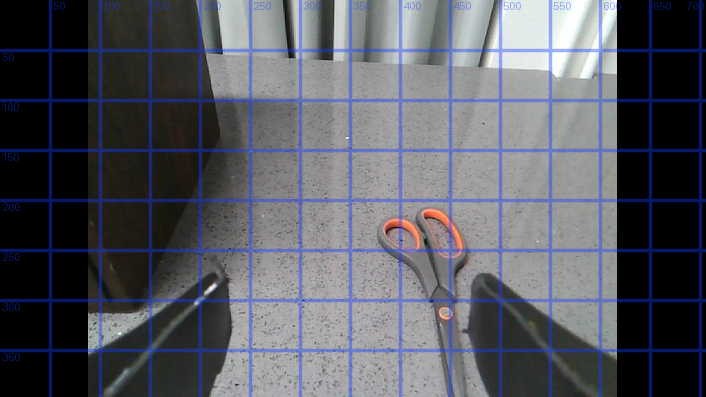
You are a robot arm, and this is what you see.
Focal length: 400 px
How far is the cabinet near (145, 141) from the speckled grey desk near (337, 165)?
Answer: 20.8 cm.
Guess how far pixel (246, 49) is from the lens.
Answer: 69.6 cm.
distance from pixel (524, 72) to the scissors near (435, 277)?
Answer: 49.8 cm.
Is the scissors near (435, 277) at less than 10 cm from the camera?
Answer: No.
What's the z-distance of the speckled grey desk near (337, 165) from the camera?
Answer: 46.3 cm.
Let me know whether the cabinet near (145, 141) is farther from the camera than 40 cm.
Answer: No.
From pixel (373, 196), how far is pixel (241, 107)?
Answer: 24.9 cm.
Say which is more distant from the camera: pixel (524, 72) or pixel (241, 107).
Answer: Pixel (524, 72).
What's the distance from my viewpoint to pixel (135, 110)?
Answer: 28.7 cm.
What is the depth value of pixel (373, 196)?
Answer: 42.4 cm.
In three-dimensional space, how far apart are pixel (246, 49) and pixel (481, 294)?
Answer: 68.8 cm.
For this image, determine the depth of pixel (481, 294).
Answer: 9.9 cm.
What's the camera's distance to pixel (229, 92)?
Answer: 58.4 cm.
